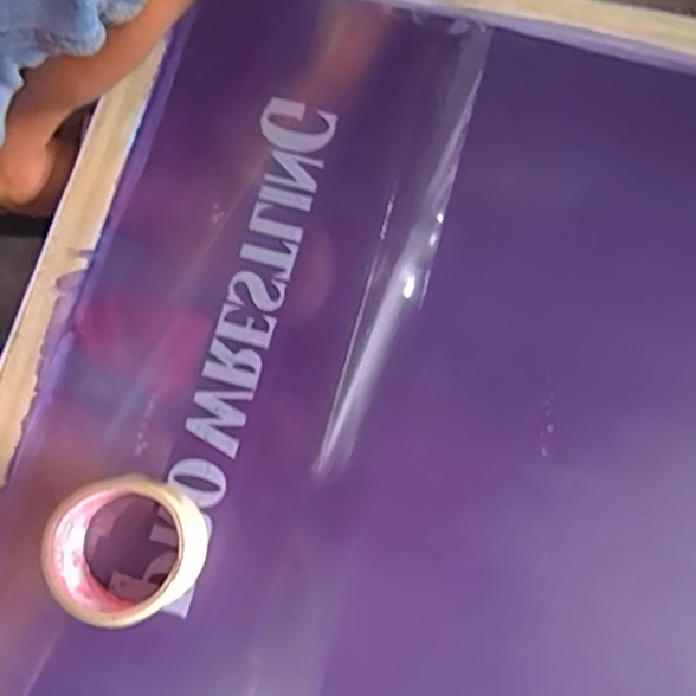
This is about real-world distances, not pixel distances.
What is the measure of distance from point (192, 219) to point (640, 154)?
393 millimetres

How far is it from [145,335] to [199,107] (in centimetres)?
22.1

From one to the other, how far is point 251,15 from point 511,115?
23.1cm

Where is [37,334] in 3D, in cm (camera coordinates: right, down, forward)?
(-22.7, -1.0, 49.7)

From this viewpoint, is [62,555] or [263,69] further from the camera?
[263,69]

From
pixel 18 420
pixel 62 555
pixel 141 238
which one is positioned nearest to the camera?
pixel 62 555

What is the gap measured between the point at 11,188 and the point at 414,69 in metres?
0.333

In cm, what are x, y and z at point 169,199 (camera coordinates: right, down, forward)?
(-16.7, -14.0, 63.9)

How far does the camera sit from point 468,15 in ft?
1.770

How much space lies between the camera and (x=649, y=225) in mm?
522

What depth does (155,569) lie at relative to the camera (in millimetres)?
464

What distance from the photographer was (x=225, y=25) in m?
0.575

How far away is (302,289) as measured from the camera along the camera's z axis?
0.653 metres

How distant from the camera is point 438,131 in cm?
56.4

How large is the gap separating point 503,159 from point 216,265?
0.281 m

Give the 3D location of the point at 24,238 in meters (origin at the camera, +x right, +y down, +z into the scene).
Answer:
(-0.296, -0.100, 0.622)

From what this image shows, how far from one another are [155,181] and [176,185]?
0.068 feet

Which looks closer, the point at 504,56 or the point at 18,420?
the point at 18,420

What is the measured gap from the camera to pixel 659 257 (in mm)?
518

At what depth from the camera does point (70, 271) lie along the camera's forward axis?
507 millimetres

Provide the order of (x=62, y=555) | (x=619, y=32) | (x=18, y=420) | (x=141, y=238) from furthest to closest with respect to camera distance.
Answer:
(x=141, y=238) > (x=619, y=32) > (x=18, y=420) > (x=62, y=555)

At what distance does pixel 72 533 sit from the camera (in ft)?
1.478
